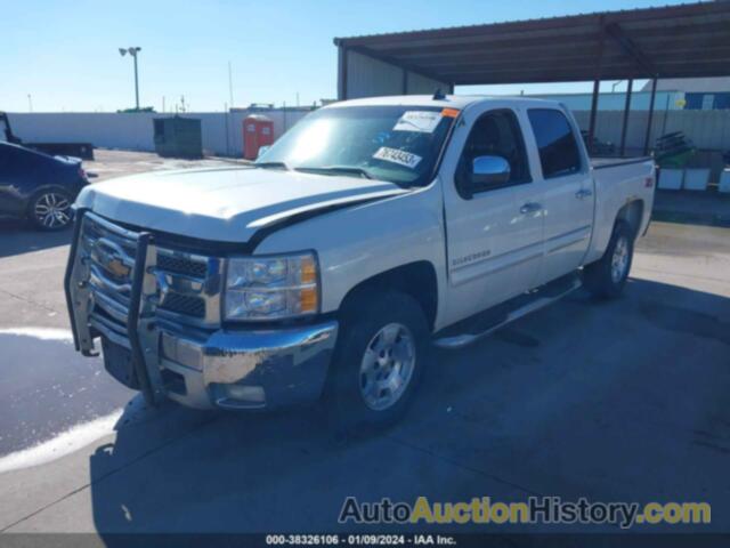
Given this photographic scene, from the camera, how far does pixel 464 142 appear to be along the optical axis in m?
4.09

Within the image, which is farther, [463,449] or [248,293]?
[463,449]

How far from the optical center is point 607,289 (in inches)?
257

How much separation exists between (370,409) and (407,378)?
37cm

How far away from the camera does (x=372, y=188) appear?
3562 millimetres

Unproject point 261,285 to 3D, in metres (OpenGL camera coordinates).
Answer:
(-0.52, -0.06, -2.91)

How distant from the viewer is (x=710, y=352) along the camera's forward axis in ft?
17.0

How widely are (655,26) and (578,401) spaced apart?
1133 cm

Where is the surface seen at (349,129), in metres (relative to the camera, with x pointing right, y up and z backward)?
(-0.12, 1.12, -4.52)

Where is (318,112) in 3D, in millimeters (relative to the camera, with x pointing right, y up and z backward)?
(-405, 1415, -5105)

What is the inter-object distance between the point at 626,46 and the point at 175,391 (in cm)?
1429

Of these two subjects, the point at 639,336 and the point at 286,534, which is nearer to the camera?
the point at 286,534

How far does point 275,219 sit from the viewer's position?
2.93 m

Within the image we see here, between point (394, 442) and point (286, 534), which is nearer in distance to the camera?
point (286, 534)

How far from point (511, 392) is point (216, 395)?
7.53 ft

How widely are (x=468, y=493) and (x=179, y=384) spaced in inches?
64.5

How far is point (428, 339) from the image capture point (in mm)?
3848

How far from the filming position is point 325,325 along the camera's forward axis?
304 cm

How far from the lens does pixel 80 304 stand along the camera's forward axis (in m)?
3.70

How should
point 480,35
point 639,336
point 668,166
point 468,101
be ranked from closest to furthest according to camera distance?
1. point 468,101
2. point 639,336
3. point 480,35
4. point 668,166

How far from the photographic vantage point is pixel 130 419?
3.89m

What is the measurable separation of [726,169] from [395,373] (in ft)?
55.6

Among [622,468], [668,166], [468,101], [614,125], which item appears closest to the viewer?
[622,468]
